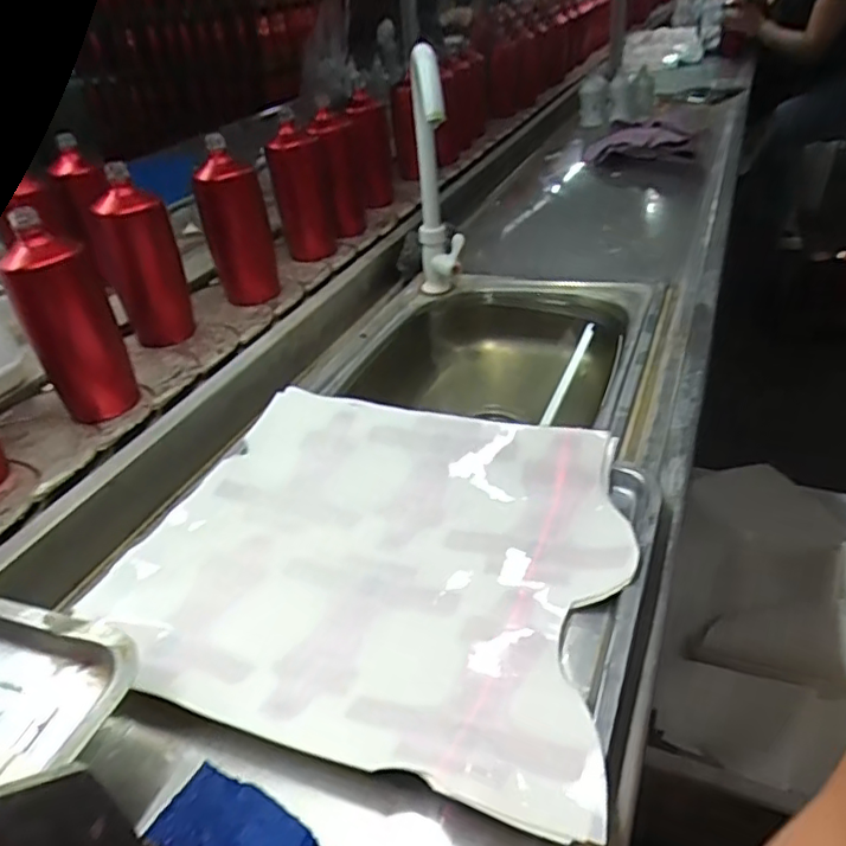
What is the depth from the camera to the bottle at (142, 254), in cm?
81.4
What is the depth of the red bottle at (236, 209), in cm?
91.9
